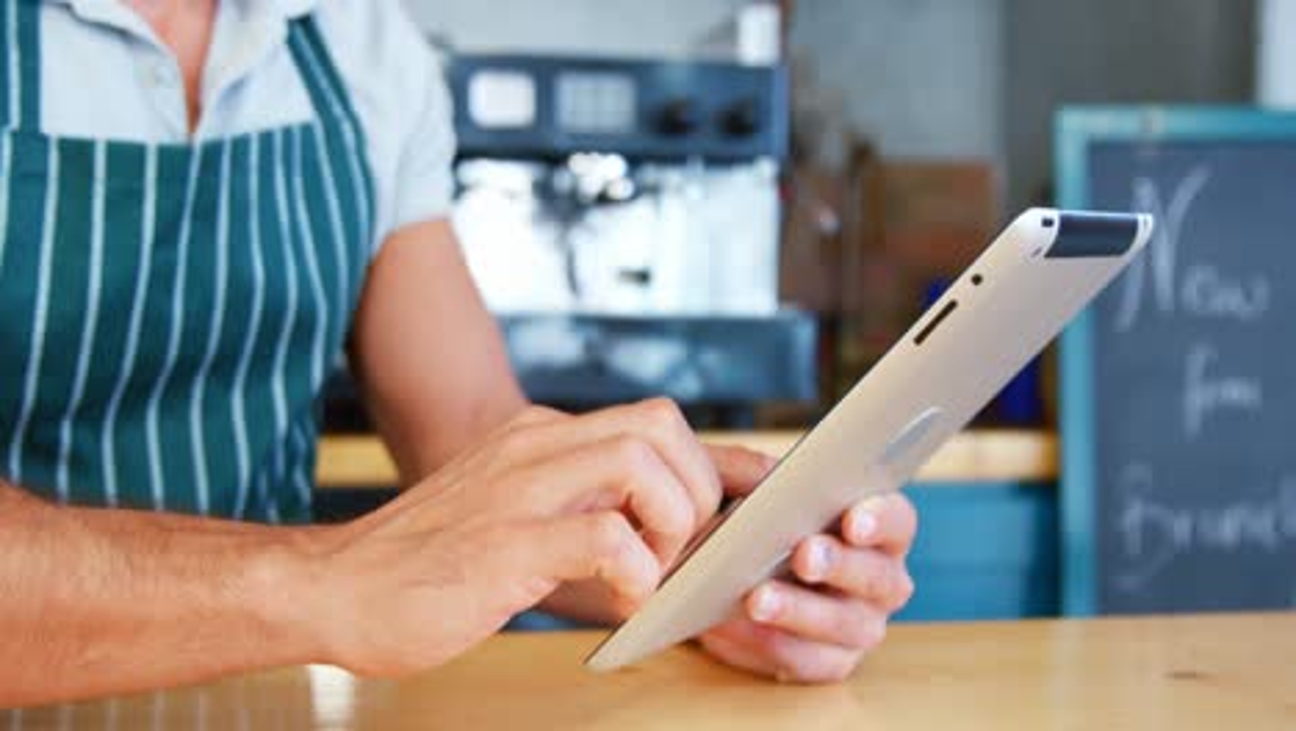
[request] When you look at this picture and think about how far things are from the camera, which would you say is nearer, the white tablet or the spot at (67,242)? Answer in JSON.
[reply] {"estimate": "white tablet"}
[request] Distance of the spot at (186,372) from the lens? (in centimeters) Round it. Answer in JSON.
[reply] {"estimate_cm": 101}
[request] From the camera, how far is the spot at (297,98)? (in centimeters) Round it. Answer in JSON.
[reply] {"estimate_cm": 105}
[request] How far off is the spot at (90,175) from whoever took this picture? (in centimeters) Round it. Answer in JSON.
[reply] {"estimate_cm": 98}
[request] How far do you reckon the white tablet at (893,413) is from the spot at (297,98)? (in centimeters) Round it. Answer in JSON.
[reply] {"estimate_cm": 36}
